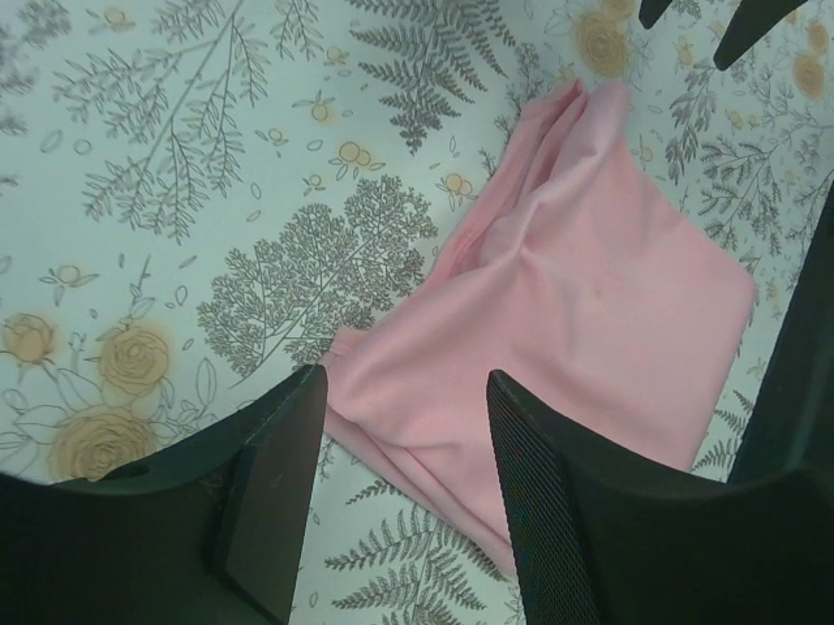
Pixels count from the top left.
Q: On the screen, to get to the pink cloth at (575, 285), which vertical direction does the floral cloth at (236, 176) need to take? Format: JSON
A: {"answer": "down"}
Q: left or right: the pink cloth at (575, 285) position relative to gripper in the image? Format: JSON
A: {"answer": "right"}
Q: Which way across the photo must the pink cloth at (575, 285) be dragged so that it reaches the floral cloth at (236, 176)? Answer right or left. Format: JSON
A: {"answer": "left"}
